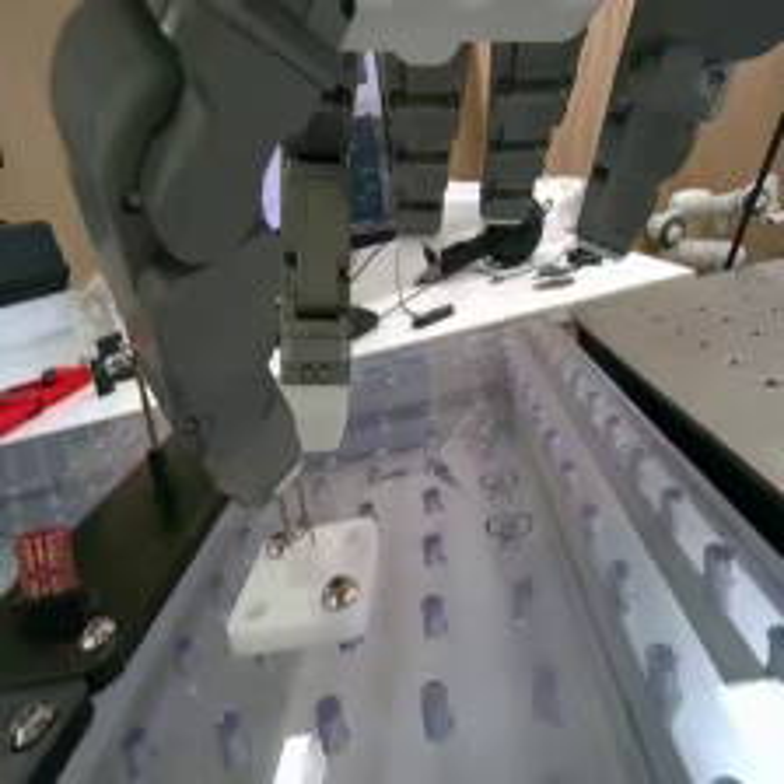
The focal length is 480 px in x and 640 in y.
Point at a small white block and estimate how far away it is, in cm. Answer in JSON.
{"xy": [278, 607], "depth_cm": 13.4}
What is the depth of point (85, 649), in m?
0.138
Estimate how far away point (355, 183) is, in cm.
94.4
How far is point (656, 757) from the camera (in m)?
0.088
